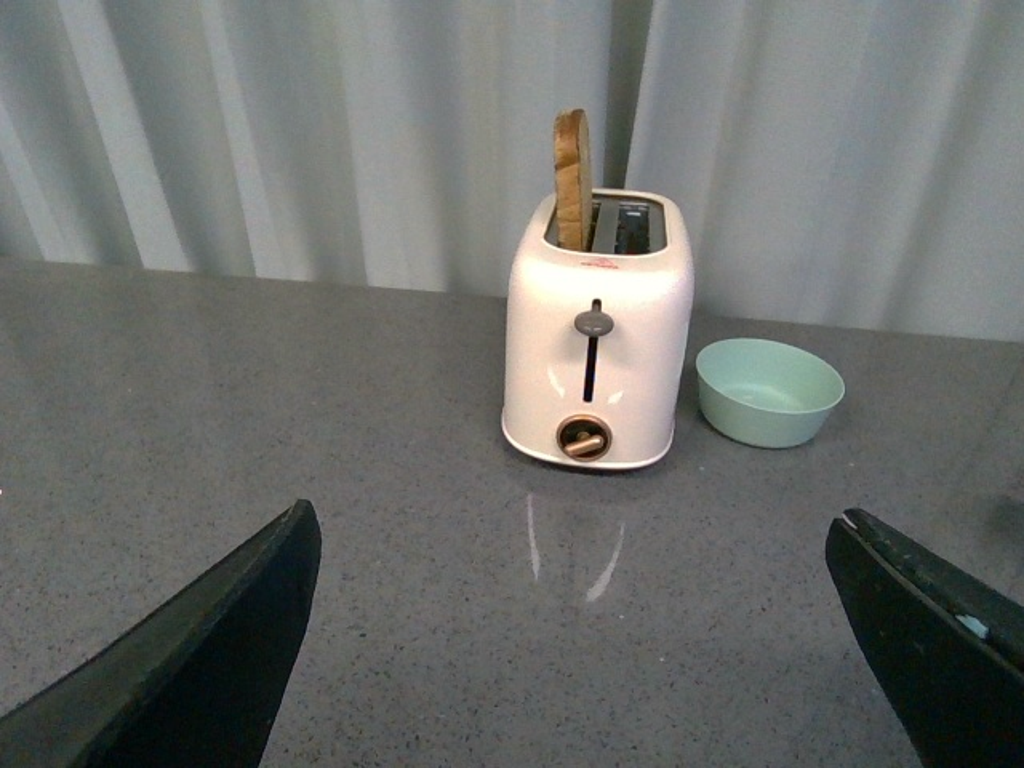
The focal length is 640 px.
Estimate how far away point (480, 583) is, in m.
0.39
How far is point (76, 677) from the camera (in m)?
0.06
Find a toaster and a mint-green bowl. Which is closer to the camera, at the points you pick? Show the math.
Toaster: pixel (599, 316), depth ≈ 39.1 cm
Mint-green bowl: pixel (770, 392), depth ≈ 58.5 cm
Comparison: 39.1 < 58.5
Answer: toaster
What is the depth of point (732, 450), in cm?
51.5
